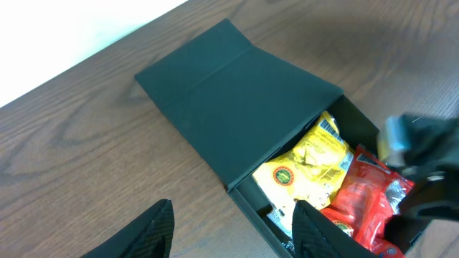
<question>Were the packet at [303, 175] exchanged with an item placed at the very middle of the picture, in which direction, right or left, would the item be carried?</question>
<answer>right</answer>
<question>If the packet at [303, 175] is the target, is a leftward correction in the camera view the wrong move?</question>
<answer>yes</answer>
